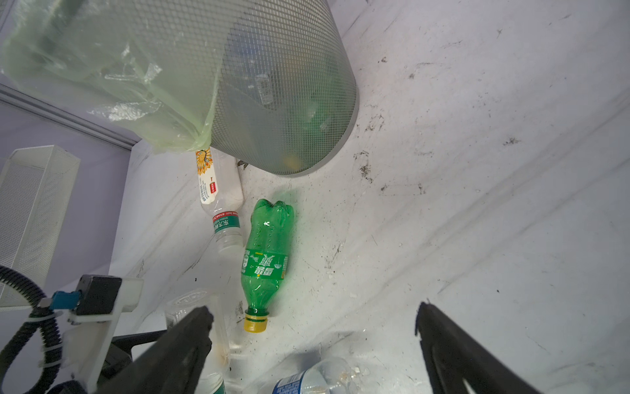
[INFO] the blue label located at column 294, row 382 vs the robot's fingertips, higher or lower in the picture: Lower
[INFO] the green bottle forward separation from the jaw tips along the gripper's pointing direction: 17 cm
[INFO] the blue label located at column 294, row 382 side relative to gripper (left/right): Left
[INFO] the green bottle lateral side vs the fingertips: Left
